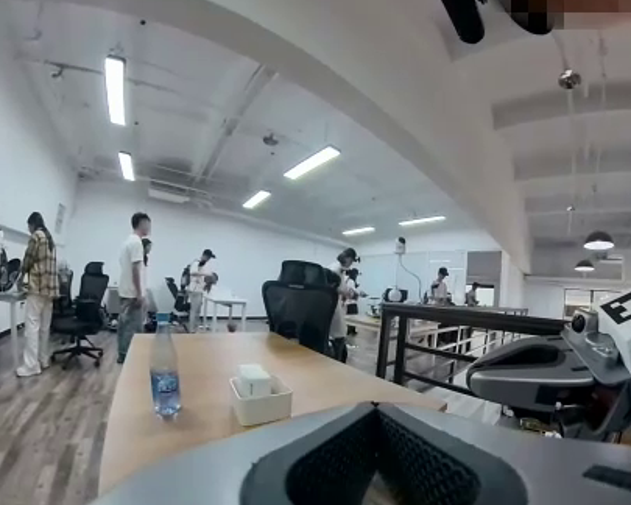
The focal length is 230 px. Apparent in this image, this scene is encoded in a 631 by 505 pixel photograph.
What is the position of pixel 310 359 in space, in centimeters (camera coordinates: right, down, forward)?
(-3.5, 46.1, 97.0)

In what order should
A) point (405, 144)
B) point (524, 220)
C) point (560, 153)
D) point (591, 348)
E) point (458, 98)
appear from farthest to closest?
point (524, 220)
point (560, 153)
point (458, 98)
point (405, 144)
point (591, 348)

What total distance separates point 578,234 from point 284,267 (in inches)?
274.72

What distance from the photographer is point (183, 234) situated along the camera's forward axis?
557.9cm

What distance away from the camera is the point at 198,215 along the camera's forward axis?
583.5 cm

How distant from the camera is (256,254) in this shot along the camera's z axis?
21.635ft

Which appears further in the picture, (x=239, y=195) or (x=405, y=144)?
(x=239, y=195)

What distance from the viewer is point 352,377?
30.10 inches

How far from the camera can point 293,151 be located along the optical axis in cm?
447.6

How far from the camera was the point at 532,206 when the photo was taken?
12.525 ft

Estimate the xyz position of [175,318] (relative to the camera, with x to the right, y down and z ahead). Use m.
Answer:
(-3.092, 1.322, 4.857)

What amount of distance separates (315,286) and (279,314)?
325mm

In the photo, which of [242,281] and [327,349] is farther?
[242,281]

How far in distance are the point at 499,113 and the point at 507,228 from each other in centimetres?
178.0

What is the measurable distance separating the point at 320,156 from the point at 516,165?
139.45 inches

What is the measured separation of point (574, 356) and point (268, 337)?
4.586 feet

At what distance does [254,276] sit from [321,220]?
241.8 centimetres

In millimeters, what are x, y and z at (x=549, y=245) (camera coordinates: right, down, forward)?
(5933, -422, 4226)

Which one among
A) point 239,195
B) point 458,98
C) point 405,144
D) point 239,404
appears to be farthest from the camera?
point 239,195

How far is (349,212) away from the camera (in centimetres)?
649.5

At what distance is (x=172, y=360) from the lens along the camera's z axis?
0.473 metres

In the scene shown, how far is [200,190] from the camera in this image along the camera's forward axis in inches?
210.36

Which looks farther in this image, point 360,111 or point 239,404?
point 360,111
